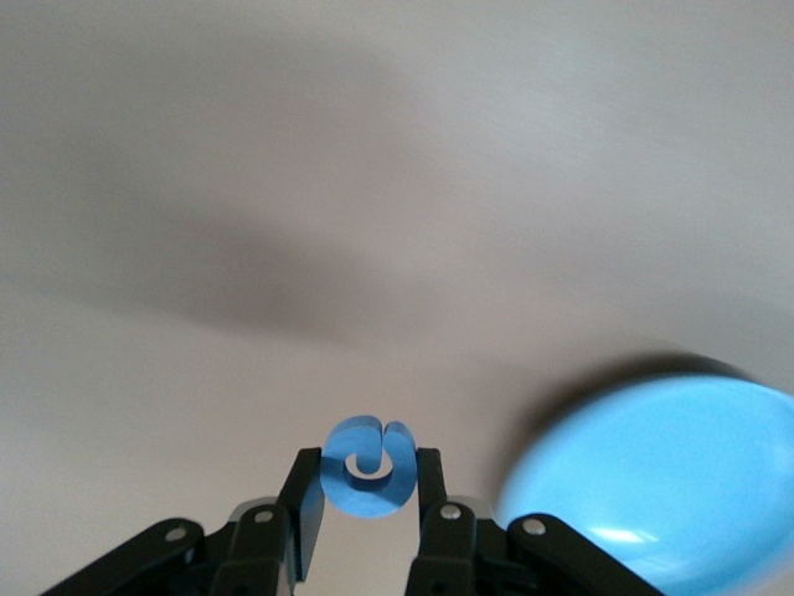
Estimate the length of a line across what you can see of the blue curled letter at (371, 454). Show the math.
True span ≈ 3.0 cm
Edge pixels: (359, 517), (378, 419)
Apparent span = √((378 - 359)² + (517 - 419)²) = 100 px
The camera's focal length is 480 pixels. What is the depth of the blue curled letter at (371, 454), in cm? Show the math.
Depth = focal length × true span / apparent span = 480 × 3.0 / 100 = 14.4 cm
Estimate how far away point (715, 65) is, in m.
0.213
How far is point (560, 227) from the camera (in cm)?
24.1
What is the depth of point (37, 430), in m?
0.279
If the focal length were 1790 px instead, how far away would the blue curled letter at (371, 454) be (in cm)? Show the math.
Depth = focal length × true span / apparent span = 1790 × 3.0 / 100 = 53.7 cm
